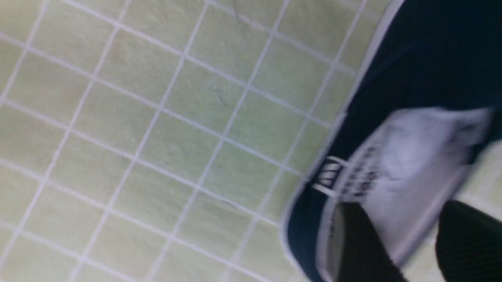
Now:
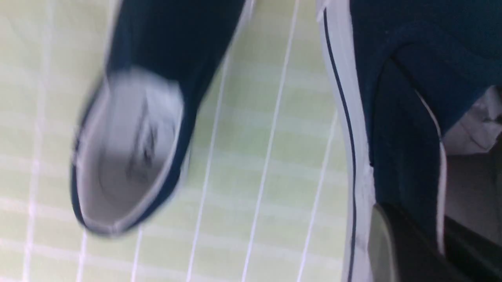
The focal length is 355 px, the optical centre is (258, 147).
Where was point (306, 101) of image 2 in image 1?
out of view
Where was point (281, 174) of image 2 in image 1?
hidden
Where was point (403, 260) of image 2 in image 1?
on the gripper
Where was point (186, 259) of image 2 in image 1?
out of view
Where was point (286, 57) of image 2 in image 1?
out of view
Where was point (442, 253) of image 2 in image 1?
on the gripper
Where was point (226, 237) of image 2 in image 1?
out of view
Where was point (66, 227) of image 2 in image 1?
[198, 254]
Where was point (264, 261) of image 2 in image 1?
out of view
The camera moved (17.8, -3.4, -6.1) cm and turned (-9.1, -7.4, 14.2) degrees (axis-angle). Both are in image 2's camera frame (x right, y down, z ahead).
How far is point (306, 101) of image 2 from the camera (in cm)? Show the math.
In image 1: out of view, so can't triangulate
Depth by eye ≈ 29.8 cm
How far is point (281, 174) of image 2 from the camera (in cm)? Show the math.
In image 1: hidden, so can't triangulate
Depth by eye ≈ 30.8 cm
